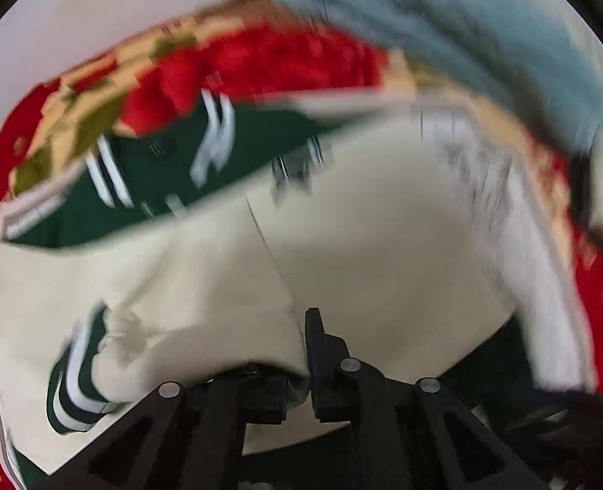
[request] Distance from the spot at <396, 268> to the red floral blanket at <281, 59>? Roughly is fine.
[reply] approximately 0.39 m
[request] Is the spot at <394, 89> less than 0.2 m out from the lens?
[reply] no
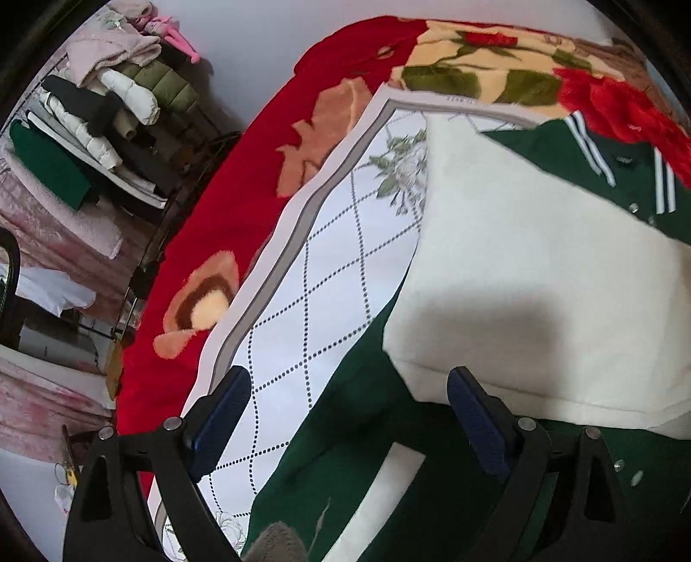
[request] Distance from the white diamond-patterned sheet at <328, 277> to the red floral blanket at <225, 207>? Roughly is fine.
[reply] approximately 0.21 m
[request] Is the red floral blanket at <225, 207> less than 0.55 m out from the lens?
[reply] yes
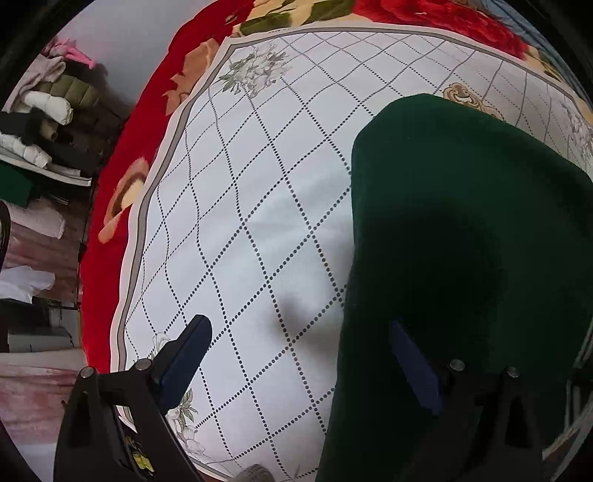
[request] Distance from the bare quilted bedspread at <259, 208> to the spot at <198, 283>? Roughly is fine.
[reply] approximately 0.10 m
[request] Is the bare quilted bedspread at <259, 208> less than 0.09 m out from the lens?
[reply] no
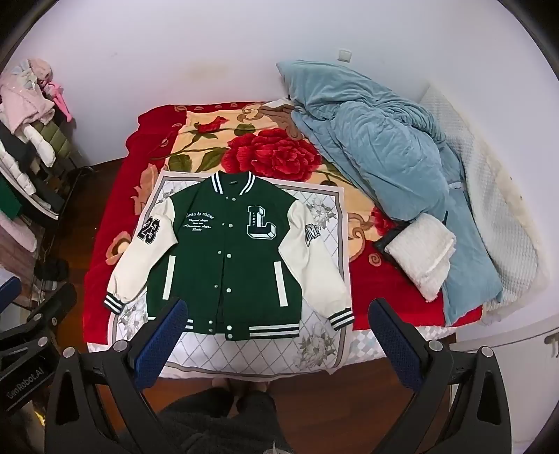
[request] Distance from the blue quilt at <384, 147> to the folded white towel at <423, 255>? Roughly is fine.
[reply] approximately 0.46 m
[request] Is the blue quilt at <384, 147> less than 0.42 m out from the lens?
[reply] no
